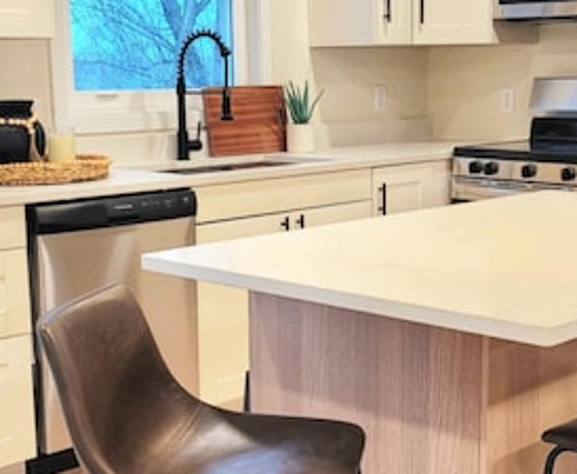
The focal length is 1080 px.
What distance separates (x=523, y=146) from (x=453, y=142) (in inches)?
19.6

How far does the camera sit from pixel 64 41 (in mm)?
3981

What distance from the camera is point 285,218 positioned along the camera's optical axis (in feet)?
12.9

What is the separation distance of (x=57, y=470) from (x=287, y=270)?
1.73 meters

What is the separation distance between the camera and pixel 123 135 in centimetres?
414

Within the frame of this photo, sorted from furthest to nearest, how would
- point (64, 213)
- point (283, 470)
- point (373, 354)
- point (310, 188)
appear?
point (310, 188) → point (64, 213) → point (373, 354) → point (283, 470)

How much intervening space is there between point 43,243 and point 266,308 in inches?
45.4

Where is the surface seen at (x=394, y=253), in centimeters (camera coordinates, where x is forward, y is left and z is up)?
(212, -21, -3)

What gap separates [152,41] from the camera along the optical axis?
14.2 feet

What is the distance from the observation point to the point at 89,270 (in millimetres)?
3299

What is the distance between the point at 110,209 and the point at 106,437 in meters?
1.63

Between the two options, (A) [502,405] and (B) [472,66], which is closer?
(A) [502,405]

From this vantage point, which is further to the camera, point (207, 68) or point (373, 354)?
point (207, 68)

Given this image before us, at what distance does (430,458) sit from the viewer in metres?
2.01

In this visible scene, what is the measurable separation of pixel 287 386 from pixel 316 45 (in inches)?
108

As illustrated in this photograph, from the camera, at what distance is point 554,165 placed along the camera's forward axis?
4.21 metres

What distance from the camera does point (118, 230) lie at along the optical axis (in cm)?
335

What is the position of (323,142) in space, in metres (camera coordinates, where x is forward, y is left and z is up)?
(4.87, -0.16, 0.42)

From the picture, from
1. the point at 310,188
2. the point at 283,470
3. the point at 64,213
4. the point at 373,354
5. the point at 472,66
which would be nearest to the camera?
the point at 283,470

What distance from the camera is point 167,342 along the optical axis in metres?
3.56

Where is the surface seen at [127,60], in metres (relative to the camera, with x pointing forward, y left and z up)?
(4.24, 0.61, 0.68)

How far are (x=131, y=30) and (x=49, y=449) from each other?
66.7 inches
